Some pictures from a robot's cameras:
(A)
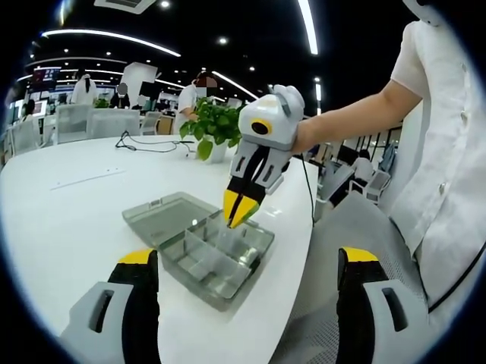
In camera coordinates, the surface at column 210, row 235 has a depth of 28 centimeters.
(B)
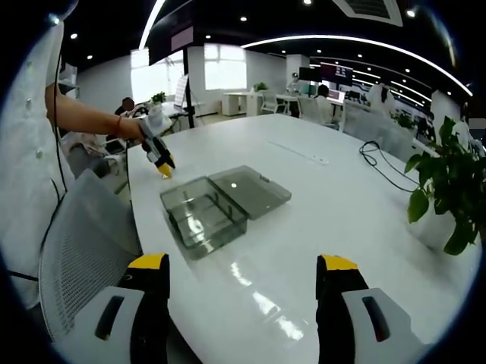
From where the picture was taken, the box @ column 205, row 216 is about 32 centimeters away.
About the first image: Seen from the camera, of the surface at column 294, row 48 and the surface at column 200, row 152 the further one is the surface at column 294, row 48.
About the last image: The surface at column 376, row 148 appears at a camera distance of 72 centimeters.
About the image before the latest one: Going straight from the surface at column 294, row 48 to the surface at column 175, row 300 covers 397 centimeters.
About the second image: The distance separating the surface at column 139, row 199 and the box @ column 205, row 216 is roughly 21 centimeters.
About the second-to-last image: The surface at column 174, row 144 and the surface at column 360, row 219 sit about 103 centimeters from each other.
